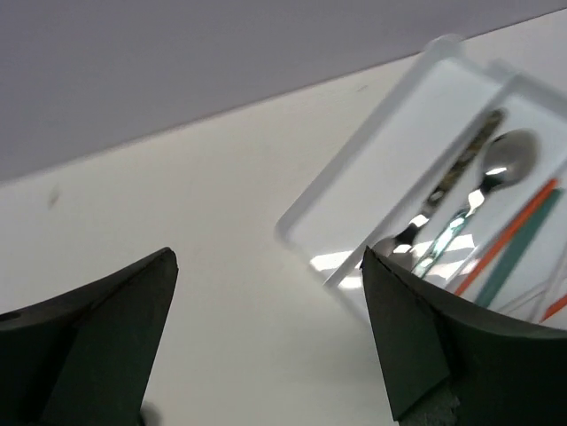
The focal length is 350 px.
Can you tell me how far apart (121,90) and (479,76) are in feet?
1.254

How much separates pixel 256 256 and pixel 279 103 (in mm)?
193

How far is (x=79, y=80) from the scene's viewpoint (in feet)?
1.185

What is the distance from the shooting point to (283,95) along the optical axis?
43.3cm

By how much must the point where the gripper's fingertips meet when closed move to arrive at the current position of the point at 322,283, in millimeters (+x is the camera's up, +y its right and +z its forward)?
(-53, 48, 224)

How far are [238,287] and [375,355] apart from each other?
16.8cm

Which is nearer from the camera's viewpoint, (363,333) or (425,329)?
(425,329)

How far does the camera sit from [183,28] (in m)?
0.315

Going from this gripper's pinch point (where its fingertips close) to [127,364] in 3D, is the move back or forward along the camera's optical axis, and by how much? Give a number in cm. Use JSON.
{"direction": "back", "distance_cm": 4.6}

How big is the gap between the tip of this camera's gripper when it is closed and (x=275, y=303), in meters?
0.254

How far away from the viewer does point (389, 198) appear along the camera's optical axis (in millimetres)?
362

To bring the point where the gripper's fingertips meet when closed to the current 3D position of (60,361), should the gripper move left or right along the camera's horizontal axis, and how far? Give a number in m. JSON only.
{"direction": "left", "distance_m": 0.041}

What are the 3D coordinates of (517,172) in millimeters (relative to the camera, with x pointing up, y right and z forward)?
(42, 216, 317)

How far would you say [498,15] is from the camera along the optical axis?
34.6 centimetres

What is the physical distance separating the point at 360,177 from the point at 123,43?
0.268 meters

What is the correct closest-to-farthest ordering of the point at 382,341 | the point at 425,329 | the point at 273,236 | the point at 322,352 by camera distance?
the point at 425,329, the point at 382,341, the point at 322,352, the point at 273,236

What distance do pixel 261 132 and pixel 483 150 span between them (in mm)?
247

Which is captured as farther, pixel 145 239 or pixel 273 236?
pixel 145 239

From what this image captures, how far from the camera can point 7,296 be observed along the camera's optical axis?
1.851ft

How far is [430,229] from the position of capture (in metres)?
0.341

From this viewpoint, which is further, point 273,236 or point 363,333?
point 273,236

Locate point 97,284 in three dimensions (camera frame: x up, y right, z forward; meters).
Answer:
(-0.020, -0.055, 0.102)

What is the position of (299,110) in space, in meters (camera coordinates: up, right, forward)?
(0.131, 0.019, 0.422)

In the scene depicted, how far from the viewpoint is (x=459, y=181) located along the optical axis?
338mm

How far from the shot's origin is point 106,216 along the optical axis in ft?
1.678

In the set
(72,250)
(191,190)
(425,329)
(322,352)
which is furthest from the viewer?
(72,250)

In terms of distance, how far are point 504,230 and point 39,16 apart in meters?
0.443
